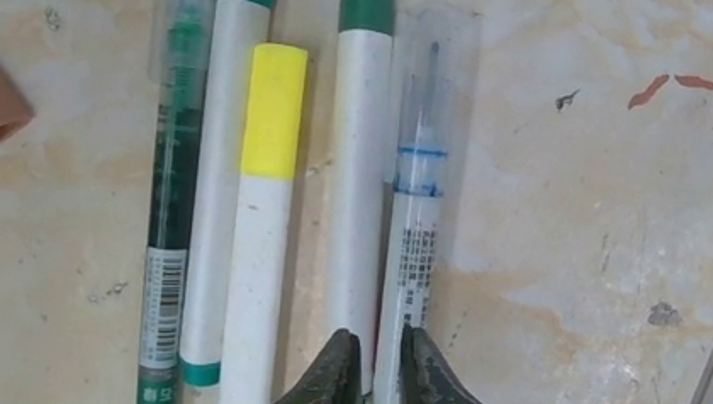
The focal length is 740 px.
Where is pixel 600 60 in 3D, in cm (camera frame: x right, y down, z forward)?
(5.8, -3.3, 17.2)

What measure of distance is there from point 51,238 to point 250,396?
6.6cm

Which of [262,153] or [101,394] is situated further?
[101,394]

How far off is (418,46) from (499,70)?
0.066 feet

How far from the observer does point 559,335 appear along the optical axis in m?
0.18

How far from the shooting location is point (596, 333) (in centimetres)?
17.7

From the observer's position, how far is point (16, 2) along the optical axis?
0.19 meters

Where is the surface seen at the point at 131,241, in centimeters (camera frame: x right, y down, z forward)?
(-5.7, 1.0, 18.9)

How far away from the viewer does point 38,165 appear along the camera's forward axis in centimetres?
19.0

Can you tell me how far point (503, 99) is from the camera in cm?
17.5

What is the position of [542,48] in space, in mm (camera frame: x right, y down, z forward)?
(44, -36, 174)

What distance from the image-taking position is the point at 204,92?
0.18 m

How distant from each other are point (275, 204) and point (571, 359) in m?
0.08

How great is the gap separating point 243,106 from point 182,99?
1.5 centimetres

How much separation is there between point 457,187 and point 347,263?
0.107 feet

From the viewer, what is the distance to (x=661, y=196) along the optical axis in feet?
0.57

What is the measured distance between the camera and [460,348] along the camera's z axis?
7.14 inches

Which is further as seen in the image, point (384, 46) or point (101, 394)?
point (101, 394)

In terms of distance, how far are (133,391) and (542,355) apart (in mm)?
106

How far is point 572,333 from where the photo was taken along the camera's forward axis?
178 millimetres
